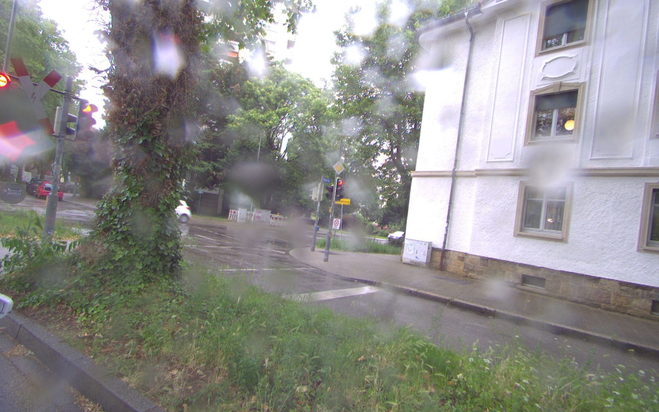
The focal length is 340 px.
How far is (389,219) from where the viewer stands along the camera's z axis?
68957 millimetres

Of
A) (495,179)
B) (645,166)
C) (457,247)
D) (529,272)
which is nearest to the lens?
(645,166)

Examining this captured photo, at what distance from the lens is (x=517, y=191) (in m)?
11.5

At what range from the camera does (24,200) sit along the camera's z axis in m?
9.95

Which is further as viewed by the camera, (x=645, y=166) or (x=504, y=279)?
(x=504, y=279)

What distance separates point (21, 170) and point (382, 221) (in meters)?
69.8

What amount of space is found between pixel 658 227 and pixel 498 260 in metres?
4.18

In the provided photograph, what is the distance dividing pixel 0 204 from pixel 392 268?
40.5ft

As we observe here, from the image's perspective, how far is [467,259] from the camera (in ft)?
40.9

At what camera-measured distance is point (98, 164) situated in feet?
125

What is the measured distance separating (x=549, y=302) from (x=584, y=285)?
3.42 feet

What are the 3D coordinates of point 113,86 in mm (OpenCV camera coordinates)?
(-2599, -1486, 4054)

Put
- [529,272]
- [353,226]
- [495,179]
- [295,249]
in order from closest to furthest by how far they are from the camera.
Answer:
[529,272]
[495,179]
[295,249]
[353,226]

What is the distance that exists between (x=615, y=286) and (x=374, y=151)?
14219mm

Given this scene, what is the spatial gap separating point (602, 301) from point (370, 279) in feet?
21.3

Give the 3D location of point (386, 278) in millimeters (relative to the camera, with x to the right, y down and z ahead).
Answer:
(1674, 1855, 10227)

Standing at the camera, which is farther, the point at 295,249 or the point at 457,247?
the point at 295,249

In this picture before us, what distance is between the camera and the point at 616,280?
370 inches

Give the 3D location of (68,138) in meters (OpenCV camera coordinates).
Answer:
(-5.28, -1.49, 6.80)

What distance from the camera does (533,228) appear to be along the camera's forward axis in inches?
454

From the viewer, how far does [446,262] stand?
1339 cm

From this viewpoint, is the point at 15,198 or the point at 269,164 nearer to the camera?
the point at 15,198

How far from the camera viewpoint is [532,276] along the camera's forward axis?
1102 centimetres
